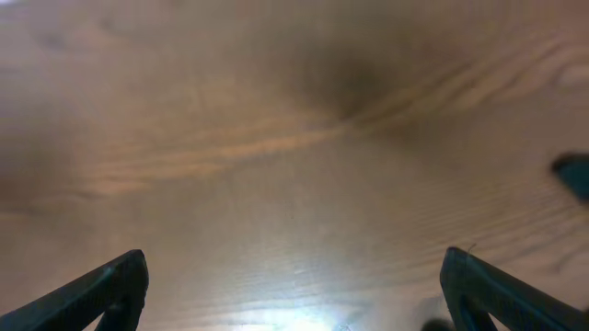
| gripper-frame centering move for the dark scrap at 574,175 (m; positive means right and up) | +0.272, -0.057 |
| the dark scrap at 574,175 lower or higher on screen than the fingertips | higher |
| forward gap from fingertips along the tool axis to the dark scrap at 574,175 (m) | 0.186 |
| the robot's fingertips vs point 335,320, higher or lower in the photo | higher |
